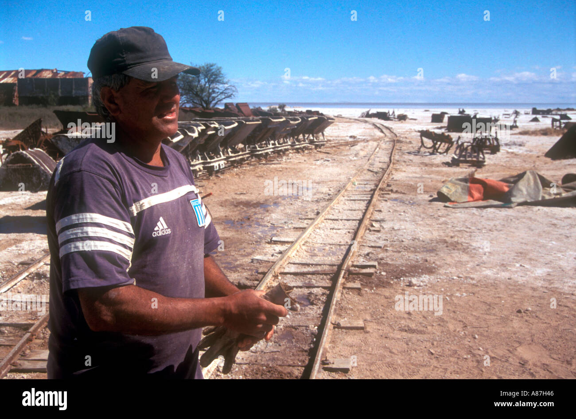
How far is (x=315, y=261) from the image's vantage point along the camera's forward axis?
6.79 m

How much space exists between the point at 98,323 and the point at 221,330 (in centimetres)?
64

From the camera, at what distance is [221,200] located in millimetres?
11445

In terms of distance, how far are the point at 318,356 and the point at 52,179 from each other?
3.11m

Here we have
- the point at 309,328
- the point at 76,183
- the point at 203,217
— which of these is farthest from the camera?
the point at 309,328

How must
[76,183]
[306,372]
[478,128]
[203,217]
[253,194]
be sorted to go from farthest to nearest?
[478,128], [253,194], [306,372], [203,217], [76,183]

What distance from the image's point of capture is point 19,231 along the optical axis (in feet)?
26.4

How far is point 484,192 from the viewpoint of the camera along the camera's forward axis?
11539 mm

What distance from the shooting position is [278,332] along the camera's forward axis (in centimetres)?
466

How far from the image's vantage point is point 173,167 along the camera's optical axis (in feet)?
5.76

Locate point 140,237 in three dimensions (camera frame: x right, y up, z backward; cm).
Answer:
(-47, -9, -147)

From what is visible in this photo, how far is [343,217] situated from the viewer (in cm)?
950

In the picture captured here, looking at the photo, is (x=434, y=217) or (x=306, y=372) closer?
(x=306, y=372)

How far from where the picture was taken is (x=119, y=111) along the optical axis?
1.61m

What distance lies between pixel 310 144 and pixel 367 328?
22.0 meters

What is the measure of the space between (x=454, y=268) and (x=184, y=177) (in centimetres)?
570

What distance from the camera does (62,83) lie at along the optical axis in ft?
133

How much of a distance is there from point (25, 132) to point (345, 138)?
22924 mm

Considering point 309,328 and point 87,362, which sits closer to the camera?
point 87,362

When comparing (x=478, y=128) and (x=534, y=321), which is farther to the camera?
(x=478, y=128)

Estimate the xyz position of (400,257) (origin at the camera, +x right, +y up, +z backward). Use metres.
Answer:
(1.72, -0.74, -7.12)

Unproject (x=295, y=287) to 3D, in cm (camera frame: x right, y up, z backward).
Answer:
(10, -97, -579)

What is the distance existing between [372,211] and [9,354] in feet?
24.9
